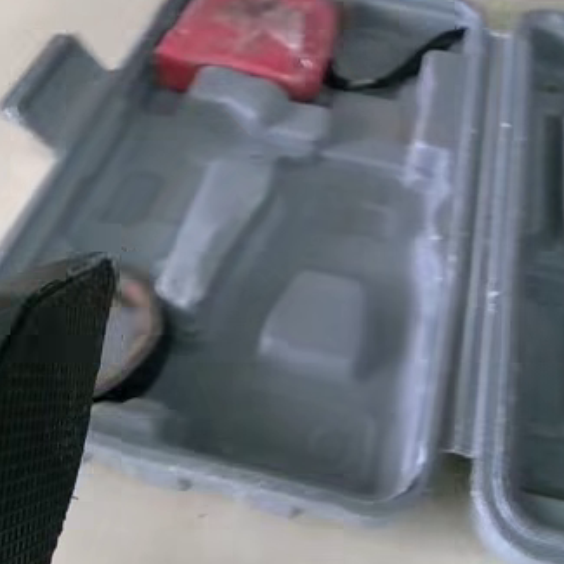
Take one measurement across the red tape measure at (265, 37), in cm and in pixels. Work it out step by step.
Physical size ~ 6.0 cm
Endpoints: (170, 29), (333, 43)
Size in pixels = sqrt((333 - 170)**2 + (43 - 29)**2) = 164 px
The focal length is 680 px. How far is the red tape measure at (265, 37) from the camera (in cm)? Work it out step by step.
Distance = focal length * physical size / size in pixels = 680 * 6.0 / 164 = 24.9 cm
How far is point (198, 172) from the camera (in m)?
0.218
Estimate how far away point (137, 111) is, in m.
0.232
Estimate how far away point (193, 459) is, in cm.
14.6
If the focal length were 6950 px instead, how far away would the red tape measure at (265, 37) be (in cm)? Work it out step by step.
Distance = focal length * physical size / size in pixels = 6950 * 6.0 / 164 = 254.3 cm
